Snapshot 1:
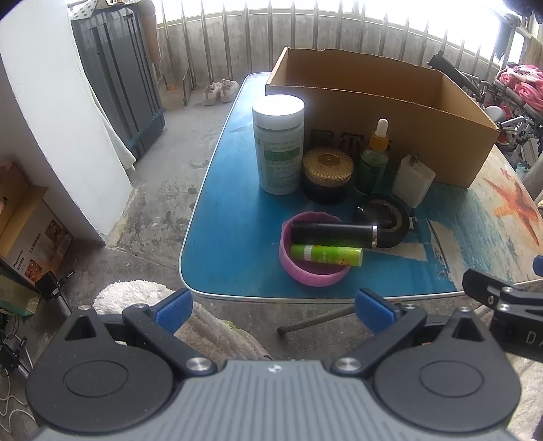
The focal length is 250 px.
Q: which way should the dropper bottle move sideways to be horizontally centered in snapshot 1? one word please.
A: Left
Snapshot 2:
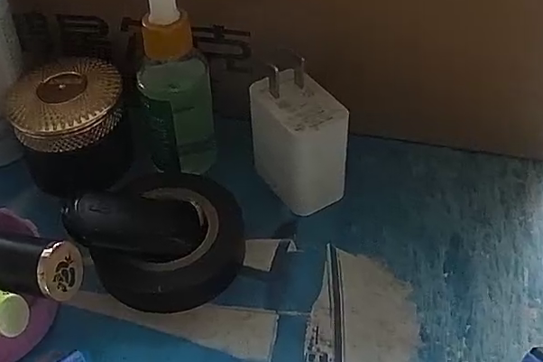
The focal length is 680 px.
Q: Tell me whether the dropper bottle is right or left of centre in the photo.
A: Left
